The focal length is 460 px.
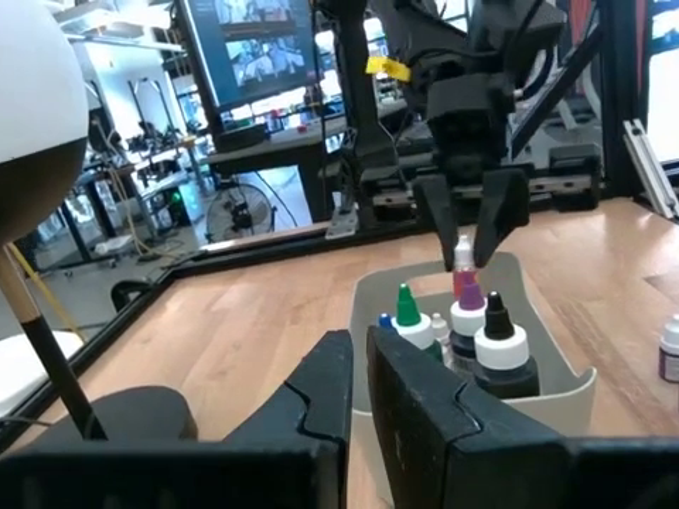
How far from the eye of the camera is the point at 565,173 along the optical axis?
355mm

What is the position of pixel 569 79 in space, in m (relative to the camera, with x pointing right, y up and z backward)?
(0.301, 0.229, -0.619)

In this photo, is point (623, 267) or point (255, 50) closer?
point (623, 267)

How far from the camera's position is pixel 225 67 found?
1.16m

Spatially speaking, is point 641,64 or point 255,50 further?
point 255,50

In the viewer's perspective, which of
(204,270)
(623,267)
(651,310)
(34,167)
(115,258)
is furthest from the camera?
(115,258)

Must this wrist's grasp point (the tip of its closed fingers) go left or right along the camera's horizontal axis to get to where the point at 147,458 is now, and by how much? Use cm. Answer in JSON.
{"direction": "left", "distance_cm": 1.8}

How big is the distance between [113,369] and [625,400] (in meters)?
0.52

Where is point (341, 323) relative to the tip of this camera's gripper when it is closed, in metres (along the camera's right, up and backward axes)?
(-0.002, -0.058, -0.411)

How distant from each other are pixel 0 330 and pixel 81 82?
3.79 meters

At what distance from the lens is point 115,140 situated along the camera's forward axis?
410.0 centimetres

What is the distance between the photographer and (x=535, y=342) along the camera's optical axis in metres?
0.34

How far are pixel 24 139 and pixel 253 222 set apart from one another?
10.577 ft

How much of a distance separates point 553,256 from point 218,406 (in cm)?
41.5

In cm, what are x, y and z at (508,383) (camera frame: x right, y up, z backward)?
(8.9, -6.8, -24.6)

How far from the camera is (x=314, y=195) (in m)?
1.20

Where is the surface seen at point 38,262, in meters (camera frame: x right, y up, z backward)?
(-3.068, -0.079, -4.466)

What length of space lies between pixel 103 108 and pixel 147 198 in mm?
894

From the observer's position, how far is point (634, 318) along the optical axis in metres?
0.41

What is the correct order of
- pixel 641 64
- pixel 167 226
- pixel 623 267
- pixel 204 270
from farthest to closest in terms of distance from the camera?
pixel 167 226, pixel 204 270, pixel 641 64, pixel 623 267

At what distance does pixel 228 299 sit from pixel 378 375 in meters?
0.60

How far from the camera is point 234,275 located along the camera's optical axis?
76.2 cm

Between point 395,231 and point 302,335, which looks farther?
point 395,231

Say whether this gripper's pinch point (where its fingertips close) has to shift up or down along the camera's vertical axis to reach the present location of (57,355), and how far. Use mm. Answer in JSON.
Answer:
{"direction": "down", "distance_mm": 55}

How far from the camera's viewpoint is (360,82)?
65.1cm

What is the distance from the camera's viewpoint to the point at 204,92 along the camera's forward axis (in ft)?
3.69

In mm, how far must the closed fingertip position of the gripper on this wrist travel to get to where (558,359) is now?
235
